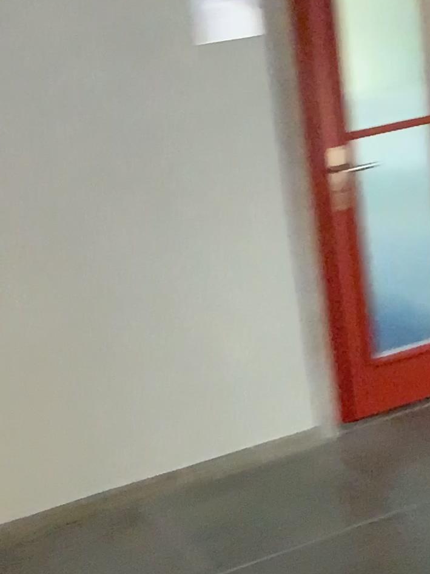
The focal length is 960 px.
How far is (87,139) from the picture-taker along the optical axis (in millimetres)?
3164

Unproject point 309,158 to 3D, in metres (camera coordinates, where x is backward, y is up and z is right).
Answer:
(-3.47, 0.46, 0.34)

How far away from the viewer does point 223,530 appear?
3.08 meters

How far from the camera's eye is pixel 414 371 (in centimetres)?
392

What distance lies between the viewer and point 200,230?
11.1 feet

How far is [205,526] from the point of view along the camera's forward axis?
3126 millimetres

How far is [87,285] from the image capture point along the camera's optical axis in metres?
3.24

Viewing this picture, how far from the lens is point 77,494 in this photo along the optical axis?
3328 millimetres

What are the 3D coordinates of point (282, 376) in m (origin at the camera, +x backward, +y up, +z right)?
(-3.60, -0.33, 0.25)

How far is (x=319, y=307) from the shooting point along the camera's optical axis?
3.63 m

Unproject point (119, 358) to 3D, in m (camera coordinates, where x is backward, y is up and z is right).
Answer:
(-3.32, -0.25, -0.33)

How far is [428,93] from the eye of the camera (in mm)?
3734
